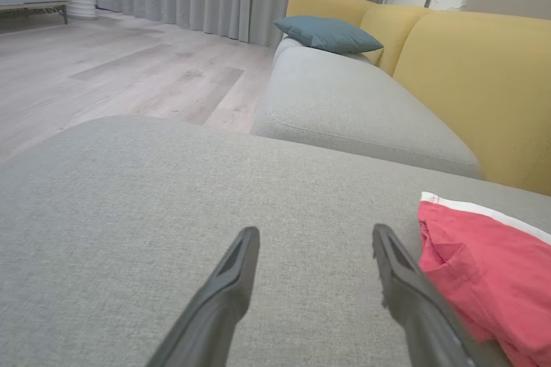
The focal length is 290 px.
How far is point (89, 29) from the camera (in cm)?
218.1
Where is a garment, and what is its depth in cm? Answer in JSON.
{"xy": [503, 274], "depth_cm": 20.5}
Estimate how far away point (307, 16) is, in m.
1.701
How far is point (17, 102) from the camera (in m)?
1.057
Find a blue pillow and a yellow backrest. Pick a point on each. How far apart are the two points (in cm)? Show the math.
Blue pillow: pixel (329, 35), depth ≈ 151.8 cm
Yellow backrest: pixel (526, 91), depth ≈ 65.5 cm
Difference across the image ≈ 77.4 cm
Depth difference = 151.8 - 65.5 = 86.3 cm
Distance = √(difference across the image² + depth difference²) = √(77.4² + 86.3²) = 115.9 cm
